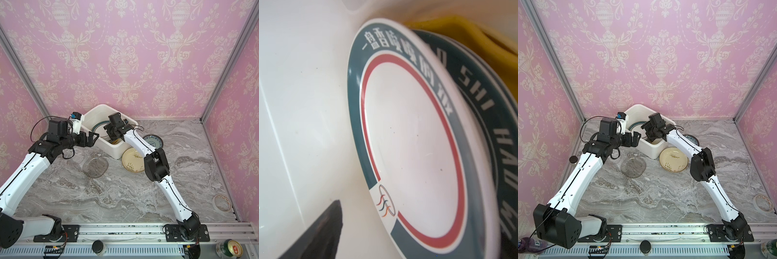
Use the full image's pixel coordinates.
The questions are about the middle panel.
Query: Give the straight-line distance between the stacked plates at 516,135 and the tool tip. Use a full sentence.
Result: The stacked plates at 516,135 is located 7.1 centimeters from the end effector's fingertips.
